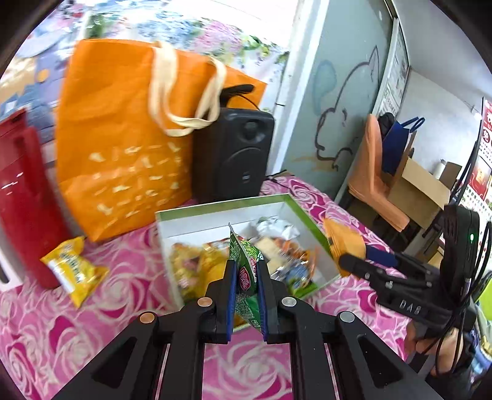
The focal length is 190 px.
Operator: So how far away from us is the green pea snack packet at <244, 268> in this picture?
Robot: Maybe 11.2 centimeters.
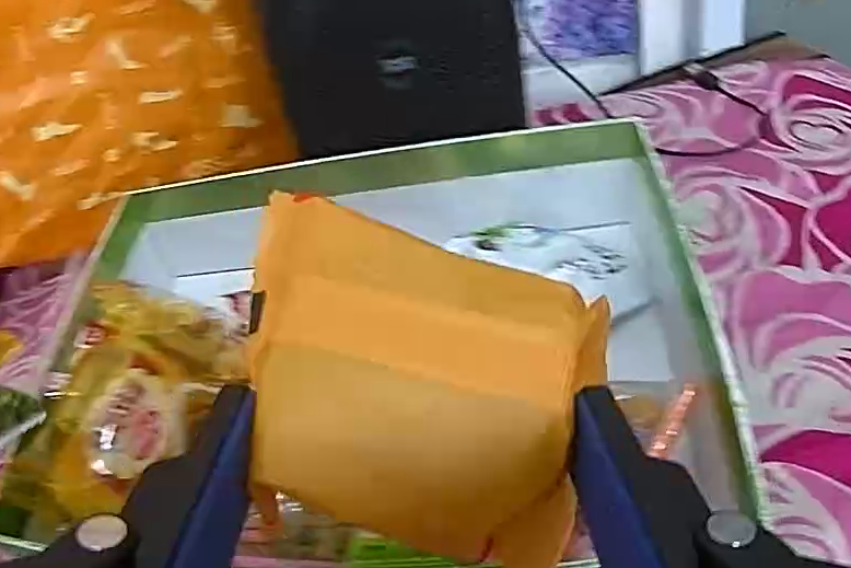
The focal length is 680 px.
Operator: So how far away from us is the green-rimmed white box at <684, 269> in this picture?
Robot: Maybe 24.6 centimeters.
